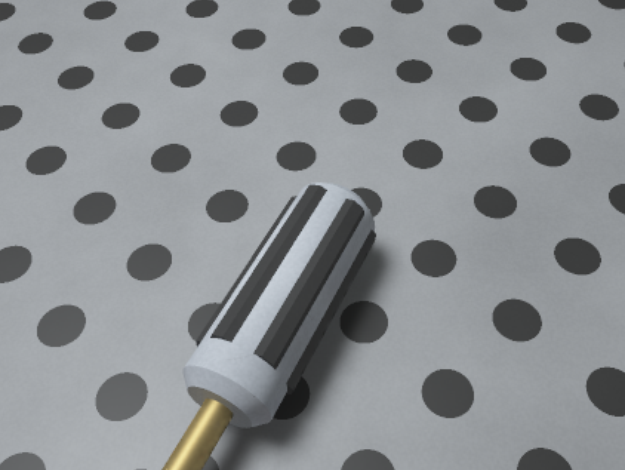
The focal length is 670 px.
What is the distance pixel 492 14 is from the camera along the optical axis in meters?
0.24

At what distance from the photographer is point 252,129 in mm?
208

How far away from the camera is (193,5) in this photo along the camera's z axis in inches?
9.78

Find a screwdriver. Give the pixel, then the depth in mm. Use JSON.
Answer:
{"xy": [267, 326], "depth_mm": 141}

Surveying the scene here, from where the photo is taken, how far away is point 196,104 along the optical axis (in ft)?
0.71

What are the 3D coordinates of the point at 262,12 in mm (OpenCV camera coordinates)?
(-18, -81, 244)

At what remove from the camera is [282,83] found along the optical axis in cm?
22.0

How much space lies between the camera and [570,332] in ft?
0.52

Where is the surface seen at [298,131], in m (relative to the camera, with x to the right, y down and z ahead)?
(-0.004, -0.032, 0.206)

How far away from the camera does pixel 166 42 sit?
9.29 inches

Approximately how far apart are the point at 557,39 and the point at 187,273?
14.9 cm

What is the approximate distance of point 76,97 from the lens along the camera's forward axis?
221 millimetres

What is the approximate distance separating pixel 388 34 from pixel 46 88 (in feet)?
0.38
